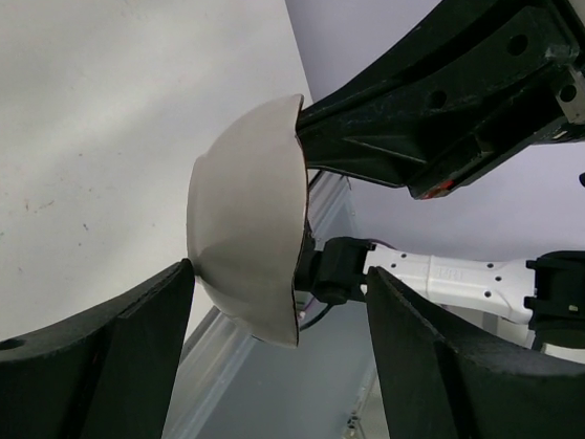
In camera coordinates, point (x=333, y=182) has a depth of 78.4 cm.
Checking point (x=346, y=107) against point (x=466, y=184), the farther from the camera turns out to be point (x=466, y=184).
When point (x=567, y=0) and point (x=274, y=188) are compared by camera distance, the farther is point (x=567, y=0).
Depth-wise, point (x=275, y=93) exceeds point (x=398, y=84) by 43.9 cm.
